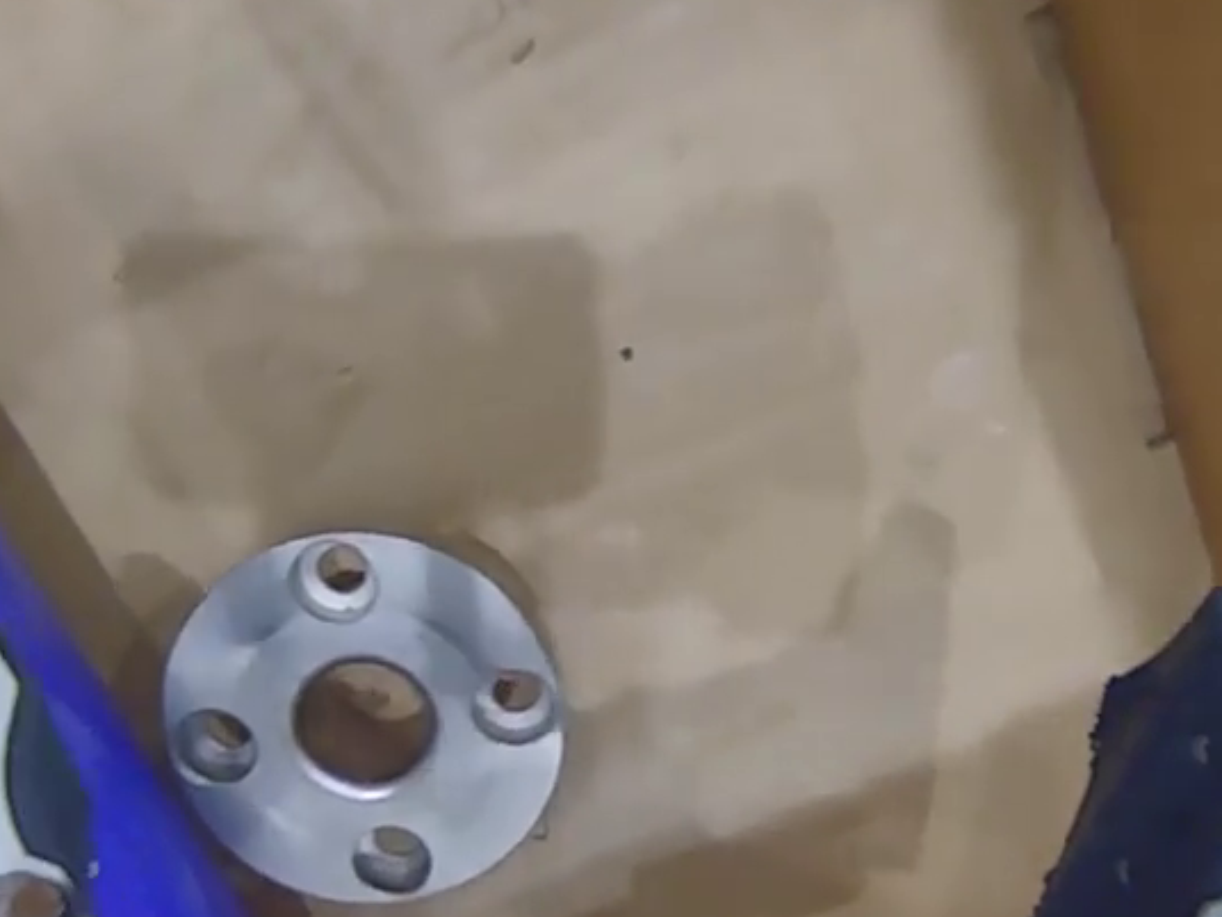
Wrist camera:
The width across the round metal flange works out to 6 cm.
